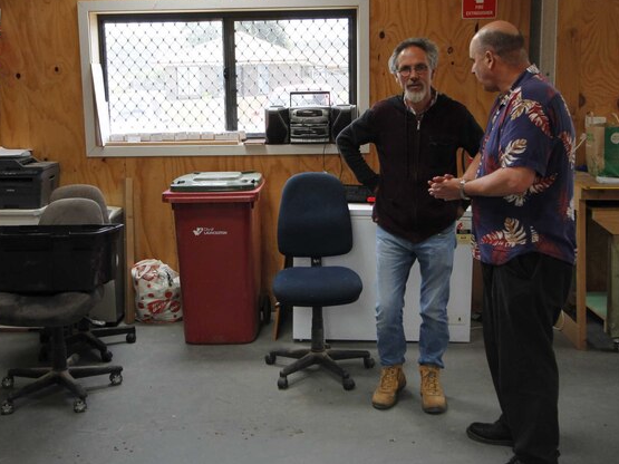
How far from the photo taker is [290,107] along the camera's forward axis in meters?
4.01

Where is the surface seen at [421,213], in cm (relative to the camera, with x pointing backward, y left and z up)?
(-283, -47, 8)

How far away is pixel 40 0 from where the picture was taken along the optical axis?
156 inches

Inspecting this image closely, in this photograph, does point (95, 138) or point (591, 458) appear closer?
point (591, 458)

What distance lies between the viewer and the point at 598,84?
405 centimetres

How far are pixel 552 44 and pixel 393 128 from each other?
1541 millimetres

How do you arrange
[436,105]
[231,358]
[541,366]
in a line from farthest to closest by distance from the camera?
[231,358], [436,105], [541,366]

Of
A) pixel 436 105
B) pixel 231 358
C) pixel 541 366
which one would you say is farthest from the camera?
pixel 231 358

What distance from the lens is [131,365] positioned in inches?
136

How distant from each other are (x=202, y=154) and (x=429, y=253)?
1.80 metres

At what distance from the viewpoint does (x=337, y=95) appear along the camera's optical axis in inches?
165

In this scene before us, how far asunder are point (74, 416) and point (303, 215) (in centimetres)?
143

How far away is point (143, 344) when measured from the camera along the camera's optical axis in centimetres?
376

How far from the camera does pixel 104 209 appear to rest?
3.62m

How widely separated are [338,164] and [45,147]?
185cm

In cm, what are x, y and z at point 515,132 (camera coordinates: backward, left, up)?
(-212, -65, 32)

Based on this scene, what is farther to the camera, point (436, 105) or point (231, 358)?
point (231, 358)

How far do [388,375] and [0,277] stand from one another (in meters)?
1.76

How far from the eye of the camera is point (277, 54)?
4.14 metres

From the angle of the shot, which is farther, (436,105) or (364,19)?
(364,19)

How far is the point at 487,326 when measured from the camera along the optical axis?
243cm

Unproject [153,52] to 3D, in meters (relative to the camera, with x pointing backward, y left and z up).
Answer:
(-4.16, 0.99, 1.14)

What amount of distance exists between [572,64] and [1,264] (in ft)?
11.0
